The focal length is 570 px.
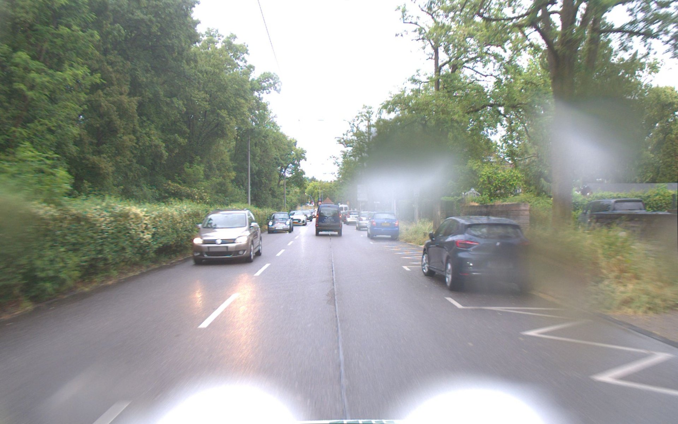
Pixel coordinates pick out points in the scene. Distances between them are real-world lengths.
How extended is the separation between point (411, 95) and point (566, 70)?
1502 cm

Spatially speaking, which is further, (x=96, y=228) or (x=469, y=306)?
(x=96, y=228)

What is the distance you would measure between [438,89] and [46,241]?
20406 millimetres

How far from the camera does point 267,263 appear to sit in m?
16.5

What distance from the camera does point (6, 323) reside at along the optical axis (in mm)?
8568

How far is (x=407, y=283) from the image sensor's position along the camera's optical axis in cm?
1236

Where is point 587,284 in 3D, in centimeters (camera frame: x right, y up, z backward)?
(430, -129, -1012)

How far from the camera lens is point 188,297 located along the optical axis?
10.2 metres

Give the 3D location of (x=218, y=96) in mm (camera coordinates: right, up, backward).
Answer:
(-11020, 9251, -49604)

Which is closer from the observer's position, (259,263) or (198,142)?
(259,263)

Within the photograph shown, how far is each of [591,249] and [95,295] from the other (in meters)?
9.49

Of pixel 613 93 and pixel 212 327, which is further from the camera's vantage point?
pixel 613 93

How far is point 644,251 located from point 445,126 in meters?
13.0

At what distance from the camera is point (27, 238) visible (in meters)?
9.02

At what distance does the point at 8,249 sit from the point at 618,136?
40.6 m

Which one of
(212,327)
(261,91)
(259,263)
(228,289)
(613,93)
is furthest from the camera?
(261,91)

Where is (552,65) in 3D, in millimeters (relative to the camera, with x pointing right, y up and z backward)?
(4700, 3078, -12914)

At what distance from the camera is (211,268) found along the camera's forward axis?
616 inches

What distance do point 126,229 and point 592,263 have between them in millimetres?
10191

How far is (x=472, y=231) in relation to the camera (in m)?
11.1

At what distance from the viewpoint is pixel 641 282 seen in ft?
31.1

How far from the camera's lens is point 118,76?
104 ft

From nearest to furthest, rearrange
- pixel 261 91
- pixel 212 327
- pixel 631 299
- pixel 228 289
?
pixel 212 327 → pixel 631 299 → pixel 228 289 → pixel 261 91
